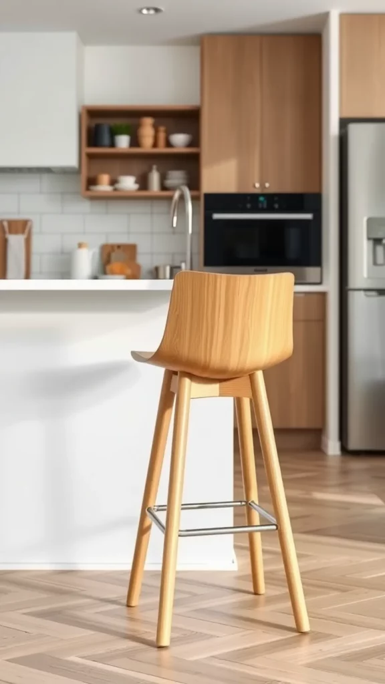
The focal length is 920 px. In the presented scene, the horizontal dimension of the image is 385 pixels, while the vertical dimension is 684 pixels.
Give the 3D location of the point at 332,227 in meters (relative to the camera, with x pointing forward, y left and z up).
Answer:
(5.38, -0.81, 0.67)

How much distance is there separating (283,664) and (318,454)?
3.34m

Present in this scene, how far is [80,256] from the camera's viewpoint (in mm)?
5328

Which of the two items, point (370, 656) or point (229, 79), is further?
point (229, 79)

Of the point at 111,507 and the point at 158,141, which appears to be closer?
the point at 111,507

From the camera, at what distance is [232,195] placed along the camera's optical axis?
224 inches

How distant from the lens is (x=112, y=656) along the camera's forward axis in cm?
213

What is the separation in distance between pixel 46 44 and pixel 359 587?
415 cm

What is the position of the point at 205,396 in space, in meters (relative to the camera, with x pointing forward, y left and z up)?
(2.36, -0.03, -0.14)

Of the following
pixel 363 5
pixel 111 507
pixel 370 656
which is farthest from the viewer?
pixel 363 5

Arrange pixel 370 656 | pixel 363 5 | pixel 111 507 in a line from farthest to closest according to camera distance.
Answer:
pixel 363 5
pixel 111 507
pixel 370 656

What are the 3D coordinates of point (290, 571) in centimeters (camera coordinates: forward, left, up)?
(230, -24, -57)

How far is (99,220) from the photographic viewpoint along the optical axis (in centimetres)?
607

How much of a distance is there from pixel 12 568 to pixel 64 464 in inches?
14.3

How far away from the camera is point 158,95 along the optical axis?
19.6 ft

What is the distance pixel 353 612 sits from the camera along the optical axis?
2.46 metres

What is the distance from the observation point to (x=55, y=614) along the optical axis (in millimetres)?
2445

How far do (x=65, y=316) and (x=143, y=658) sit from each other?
1134 mm

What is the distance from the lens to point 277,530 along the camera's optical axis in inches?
90.8

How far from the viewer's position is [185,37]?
19.0ft

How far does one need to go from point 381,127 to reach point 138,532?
11.1 ft

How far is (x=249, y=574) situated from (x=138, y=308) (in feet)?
2.91
